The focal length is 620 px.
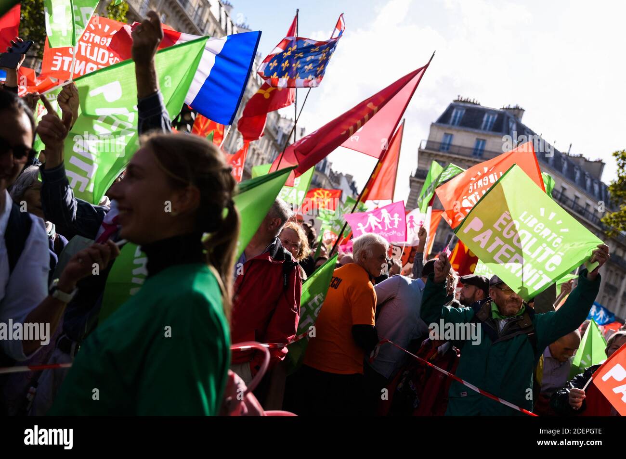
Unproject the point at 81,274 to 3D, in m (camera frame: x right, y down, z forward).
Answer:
(-0.87, 0.17, 2.32)

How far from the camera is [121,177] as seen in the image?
512cm

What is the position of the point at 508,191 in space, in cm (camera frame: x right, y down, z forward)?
(161, -31, 510)

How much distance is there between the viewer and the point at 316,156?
18.0 ft

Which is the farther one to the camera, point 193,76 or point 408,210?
point 408,210

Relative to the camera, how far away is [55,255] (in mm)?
3404

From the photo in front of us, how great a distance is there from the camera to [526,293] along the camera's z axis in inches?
175

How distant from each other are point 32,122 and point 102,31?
16.2 feet

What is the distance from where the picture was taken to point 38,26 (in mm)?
17953

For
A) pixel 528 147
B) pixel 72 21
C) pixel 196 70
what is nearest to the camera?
pixel 196 70

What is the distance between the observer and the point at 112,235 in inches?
120

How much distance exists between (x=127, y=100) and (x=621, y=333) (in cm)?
490

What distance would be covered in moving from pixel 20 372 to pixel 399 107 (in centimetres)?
488

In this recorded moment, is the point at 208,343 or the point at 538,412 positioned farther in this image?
the point at 538,412

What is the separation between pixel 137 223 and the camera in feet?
5.80

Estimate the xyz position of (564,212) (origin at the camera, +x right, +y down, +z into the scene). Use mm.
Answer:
(1947, -133, 4816)

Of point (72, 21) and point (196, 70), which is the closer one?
point (196, 70)

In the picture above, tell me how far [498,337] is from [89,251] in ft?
10.4

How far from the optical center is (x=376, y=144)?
23.4 ft

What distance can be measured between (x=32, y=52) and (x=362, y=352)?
21.4m

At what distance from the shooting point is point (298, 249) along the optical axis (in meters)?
4.99

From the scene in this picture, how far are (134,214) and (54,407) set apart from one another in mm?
555

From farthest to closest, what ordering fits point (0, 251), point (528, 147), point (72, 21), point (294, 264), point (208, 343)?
1. point (528, 147)
2. point (72, 21)
3. point (294, 264)
4. point (0, 251)
5. point (208, 343)
